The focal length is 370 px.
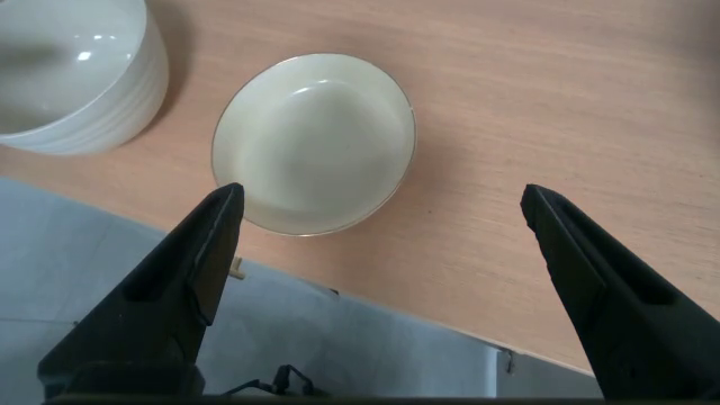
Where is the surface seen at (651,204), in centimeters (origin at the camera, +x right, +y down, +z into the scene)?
(20.0, 0.2, 24.9)

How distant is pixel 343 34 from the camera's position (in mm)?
340

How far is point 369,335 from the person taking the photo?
0.946m

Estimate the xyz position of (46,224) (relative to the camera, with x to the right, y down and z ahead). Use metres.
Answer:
(-0.554, 0.041, 0.655)

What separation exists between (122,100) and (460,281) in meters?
0.267

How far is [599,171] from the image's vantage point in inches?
10.29

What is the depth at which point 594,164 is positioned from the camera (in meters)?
0.264

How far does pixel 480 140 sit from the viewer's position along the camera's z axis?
0.281 metres

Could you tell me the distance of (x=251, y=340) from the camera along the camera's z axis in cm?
98.9

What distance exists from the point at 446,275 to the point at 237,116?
0.198m

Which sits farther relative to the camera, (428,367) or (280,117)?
(428,367)

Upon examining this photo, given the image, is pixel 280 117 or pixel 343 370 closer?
pixel 280 117

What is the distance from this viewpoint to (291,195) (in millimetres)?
278

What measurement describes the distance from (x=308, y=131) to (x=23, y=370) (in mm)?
797

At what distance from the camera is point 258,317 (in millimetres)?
1004

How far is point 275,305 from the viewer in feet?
3.300

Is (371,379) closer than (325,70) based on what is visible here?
No

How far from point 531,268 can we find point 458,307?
0.056 metres

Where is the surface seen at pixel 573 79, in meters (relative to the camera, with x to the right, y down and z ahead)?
(0.170, -0.096, 0.290)

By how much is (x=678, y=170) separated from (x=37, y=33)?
515mm

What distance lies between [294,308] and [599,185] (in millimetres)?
867
